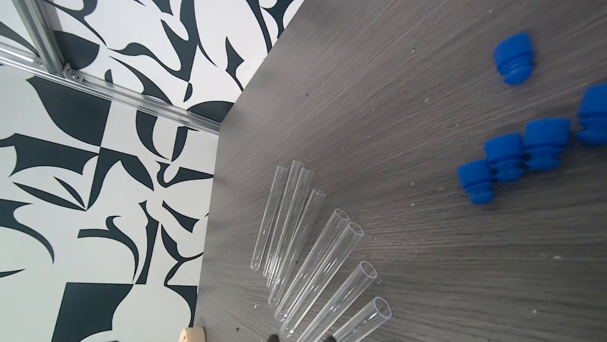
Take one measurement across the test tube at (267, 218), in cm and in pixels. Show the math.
Real size: about 15.1 cm
Edges: (253, 270), (283, 167)
Size in the image = sqrt((283 - 253)^2 + (270 - 167)^2) = 107 px
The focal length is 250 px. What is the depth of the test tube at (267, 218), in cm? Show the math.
Depth = focal length * real size / size in the image = 250 * 15.1 / 107 = 35.3 cm
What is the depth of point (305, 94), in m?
0.35
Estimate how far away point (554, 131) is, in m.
0.11
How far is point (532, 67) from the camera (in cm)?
12.7
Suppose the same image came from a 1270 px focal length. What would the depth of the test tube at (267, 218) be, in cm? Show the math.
Depth = focal length * real size / size in the image = 1270 * 15.1 / 107 = 179.2 cm
